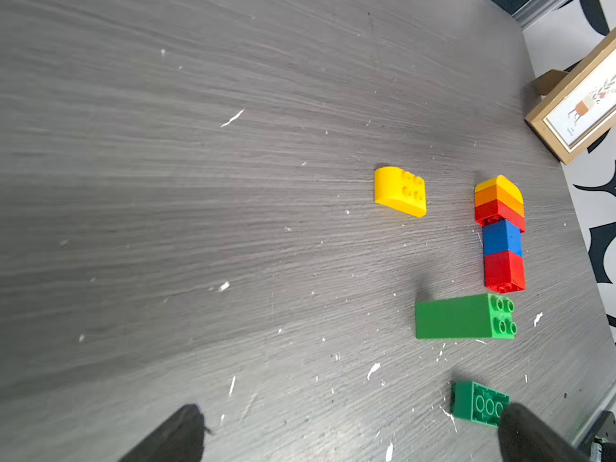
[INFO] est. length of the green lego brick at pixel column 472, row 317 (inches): 3.1
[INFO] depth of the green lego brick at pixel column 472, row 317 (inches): 9.6
